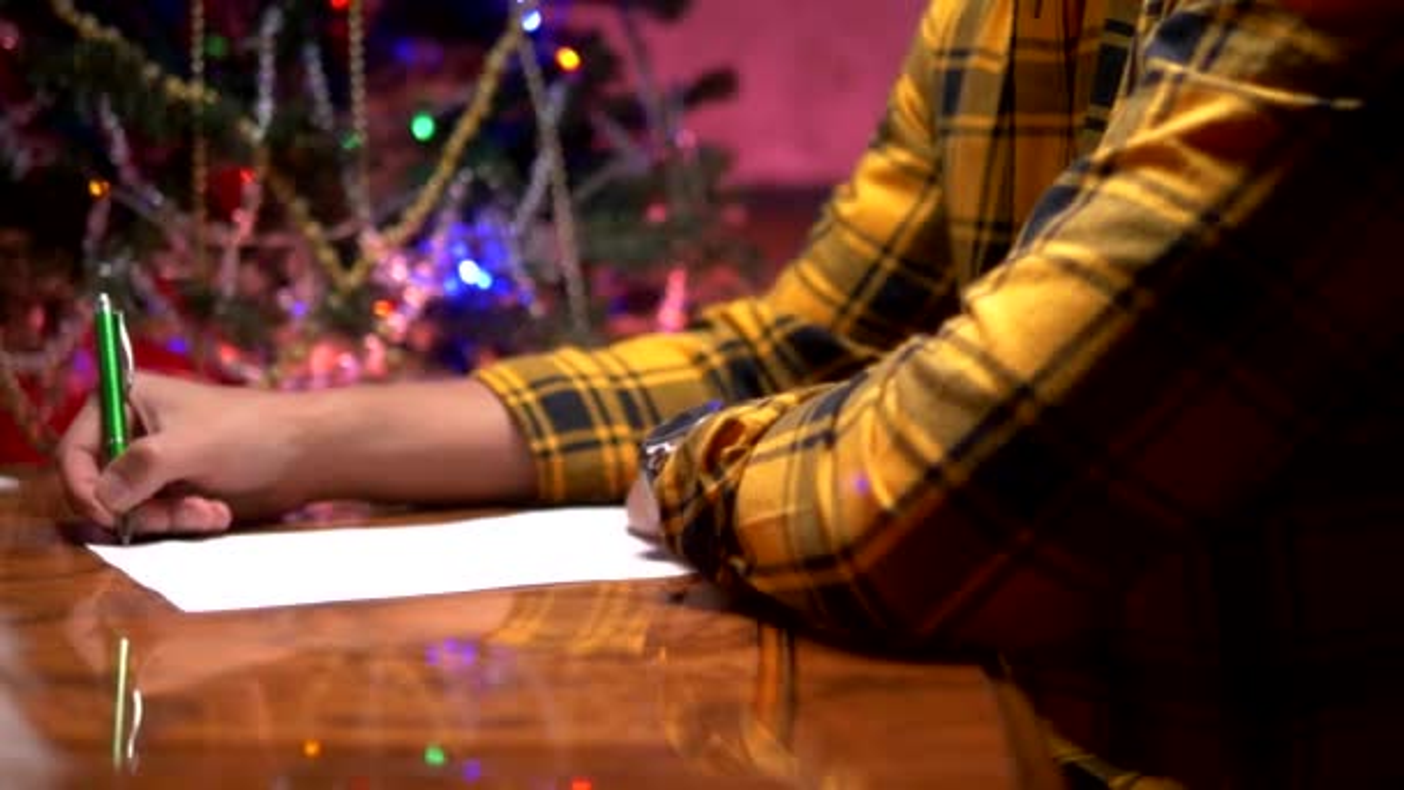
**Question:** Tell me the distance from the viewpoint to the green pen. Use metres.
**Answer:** 1.41 meters

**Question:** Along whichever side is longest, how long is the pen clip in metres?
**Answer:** 0.05 meters

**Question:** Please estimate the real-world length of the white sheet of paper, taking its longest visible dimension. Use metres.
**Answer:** 0.29 meters

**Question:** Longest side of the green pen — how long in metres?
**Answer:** 0.13 meters

